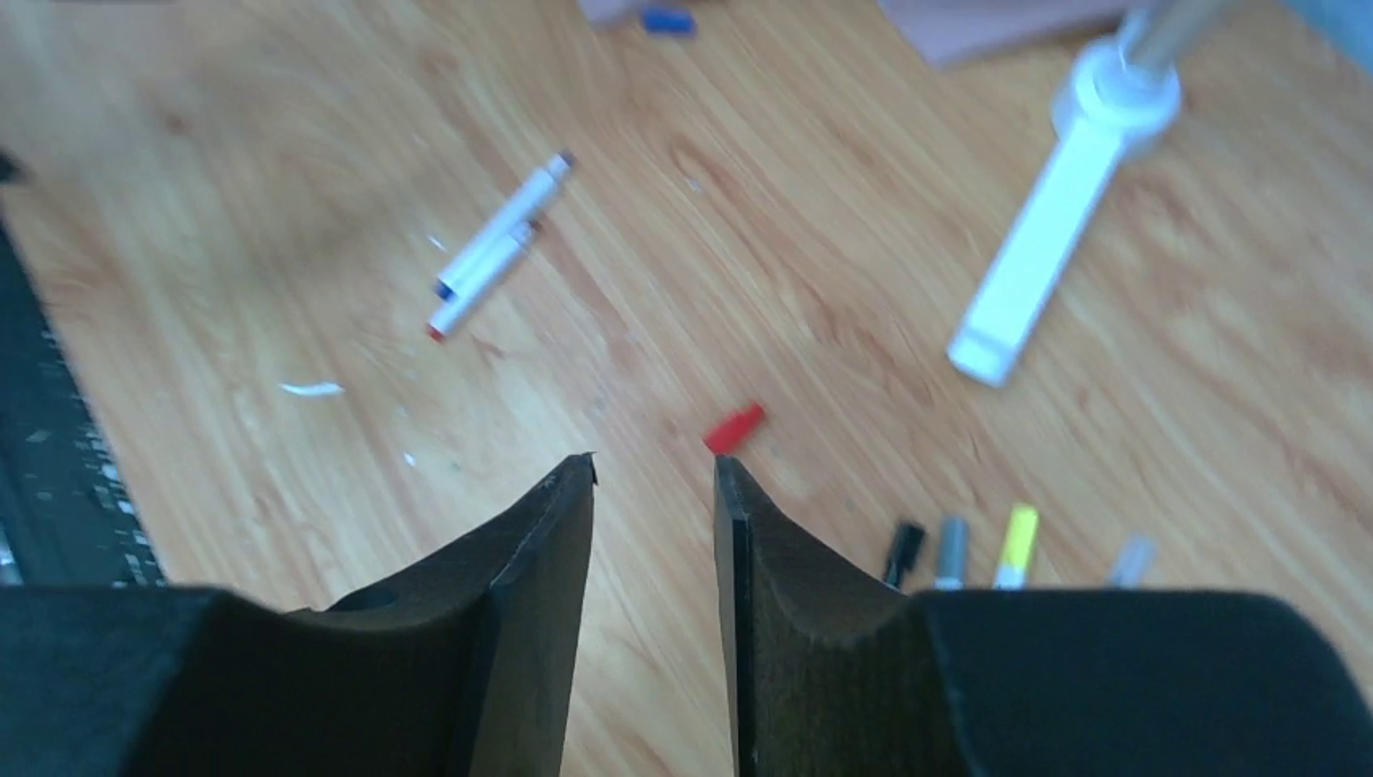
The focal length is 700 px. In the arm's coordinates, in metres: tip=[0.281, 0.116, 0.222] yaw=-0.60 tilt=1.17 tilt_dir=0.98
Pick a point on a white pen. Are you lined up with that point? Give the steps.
White pen: at (536, 193)
Spot straight below the gripper: (676, 547)
Error right in the image ≈ -0.080 m
Error up in the image ≈ 0.196 m
Image right, in the arm's axes = (cos(yaw), sin(yaw)) = (cos(-0.60), sin(-0.60)) = (0.825, -0.565)
Image up, in the arm's axes = (-sin(yaw), cos(yaw)) = (0.565, 0.825)
Move = error right * image right + error up * image up = -0.080 * (0.825, -0.565) + 0.196 * (0.565, 0.825) = (0.045, 0.207) m
Goal = tip + move = (0.281, 0.116) + (0.045, 0.207) = (0.326, 0.323) m
Distance to move = sqrt(0.045^2 + 0.207^2) = 0.212 m
Lined up (within 0.02 m)? 0.212 >= 0.02, so no
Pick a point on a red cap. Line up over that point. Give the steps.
Red cap: at (735, 428)
Spot straight below the gripper: (676, 547)
Error right in the image ≈ 0.030 m
Error up in the image ≈ 0.058 m
Image right, in the arm's axes = (cos(yaw), sin(yaw)) = (cos(-0.60), sin(-0.60)) = (0.825, -0.565)
Image up, in the arm's axes = (-sin(yaw), cos(yaw)) = (0.565, 0.825)
Move = error right * image right + error up * image up = 0.030 * (0.825, -0.565) + 0.058 * (0.565, 0.825) = (0.058, 0.031) m
Goal = tip + move = (0.281, 0.116) + (0.058, 0.031) = (0.339, 0.147) m
Distance to move = sqrt(0.058^2 + 0.031^2) = 0.066 m
Lined up before the move (within 0.02 m)? 0.066 >= 0.02, so no
